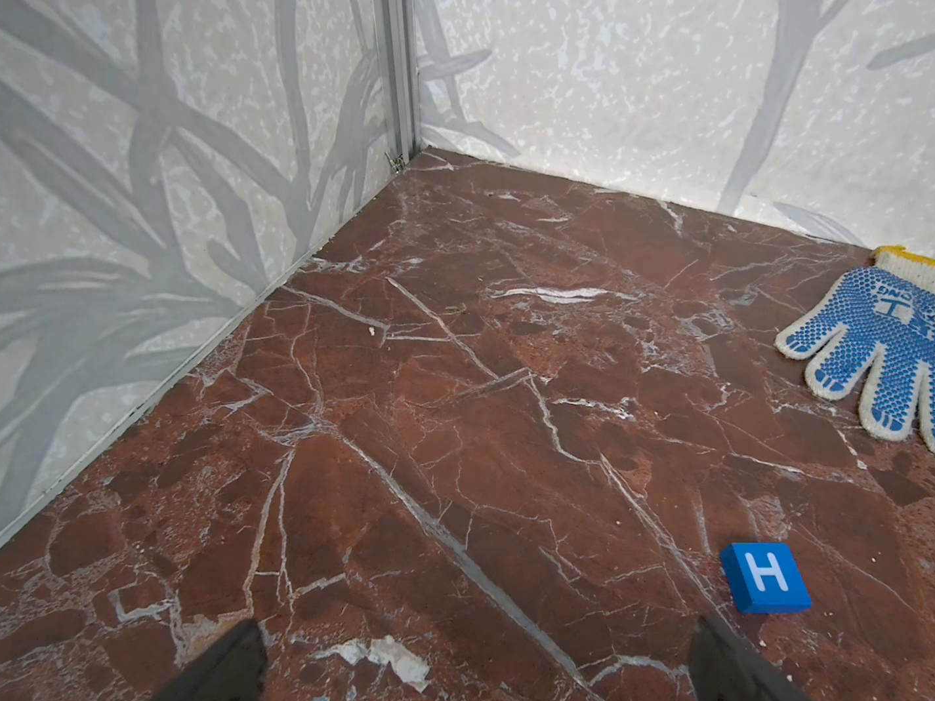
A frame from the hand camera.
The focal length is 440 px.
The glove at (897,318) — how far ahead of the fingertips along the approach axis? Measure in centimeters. 27.6
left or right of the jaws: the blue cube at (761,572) right
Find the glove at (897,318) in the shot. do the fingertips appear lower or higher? lower
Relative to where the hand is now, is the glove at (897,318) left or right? right
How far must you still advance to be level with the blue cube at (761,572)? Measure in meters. 0.099
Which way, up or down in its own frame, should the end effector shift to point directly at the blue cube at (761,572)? down
